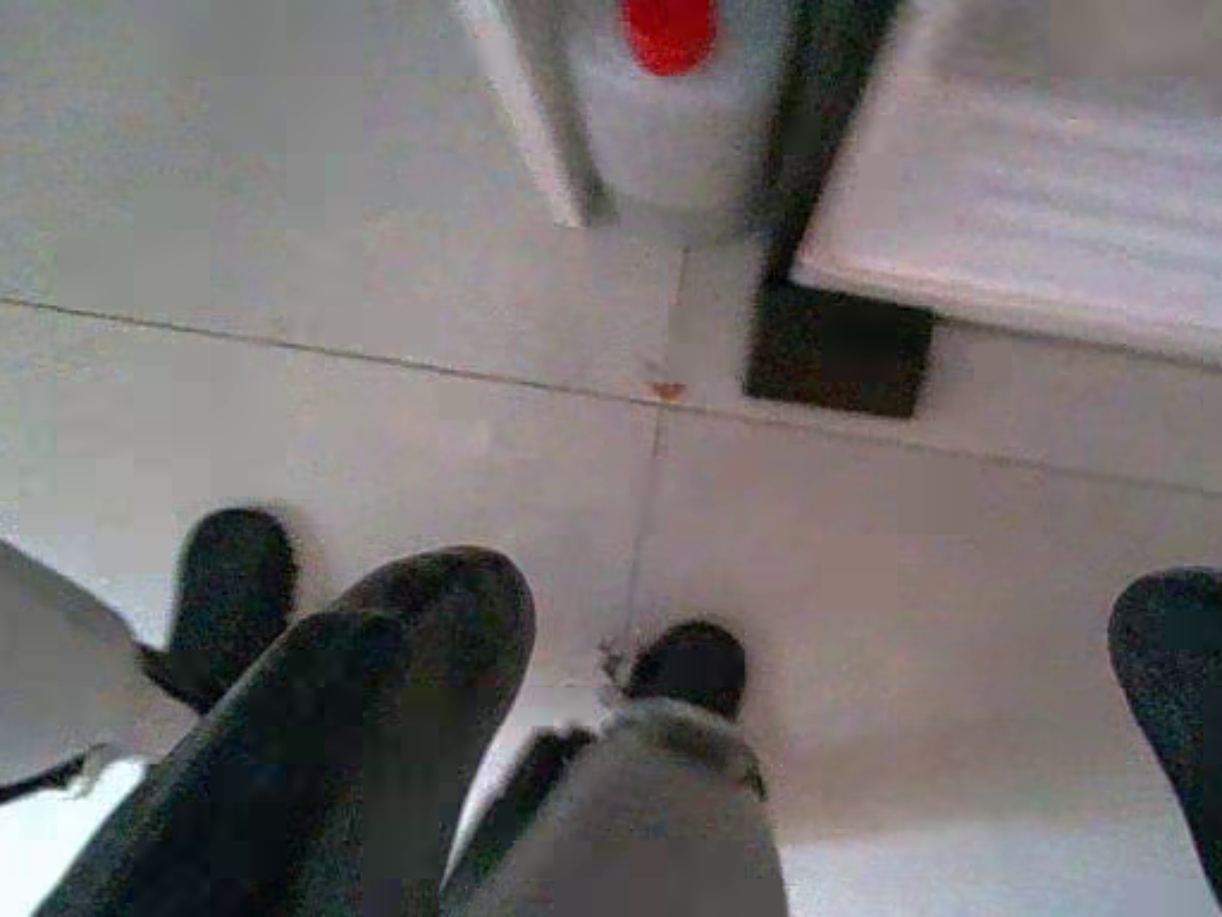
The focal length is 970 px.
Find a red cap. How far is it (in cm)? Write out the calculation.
Position in the image: (669, 22)
Edge pixels: (619, 15), (717, 15)
Size in pixels = 717 − 619 = 98 px
True size ≈ 4.0 cm
Depth = focal length × true size / size in pixels = 970 × 4.0 / 98 = 39.6 cm
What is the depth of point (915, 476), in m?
0.626
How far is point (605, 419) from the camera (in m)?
0.624
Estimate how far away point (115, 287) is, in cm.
61.5
